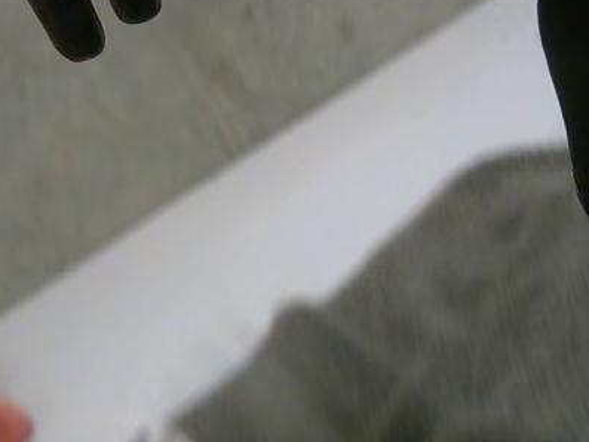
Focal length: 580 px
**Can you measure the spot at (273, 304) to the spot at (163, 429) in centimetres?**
approx. 10.2 cm

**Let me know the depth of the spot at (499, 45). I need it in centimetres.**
approx. 62.4 cm

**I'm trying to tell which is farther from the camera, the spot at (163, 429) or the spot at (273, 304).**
the spot at (273, 304)

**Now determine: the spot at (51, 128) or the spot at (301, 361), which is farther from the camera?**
the spot at (51, 128)

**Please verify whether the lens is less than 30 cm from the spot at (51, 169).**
no

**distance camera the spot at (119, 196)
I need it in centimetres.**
approx. 67.3 cm

